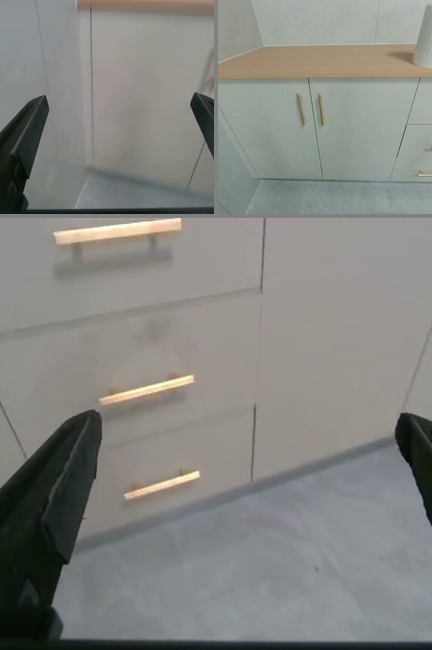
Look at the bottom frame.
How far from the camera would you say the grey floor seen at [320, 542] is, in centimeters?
90.5 cm
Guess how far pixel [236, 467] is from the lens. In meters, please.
0.864 m
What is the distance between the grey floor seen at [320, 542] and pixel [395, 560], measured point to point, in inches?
6.9 in
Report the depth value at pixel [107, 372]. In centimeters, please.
57.8 cm
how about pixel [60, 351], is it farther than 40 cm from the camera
yes
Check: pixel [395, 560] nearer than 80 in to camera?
yes
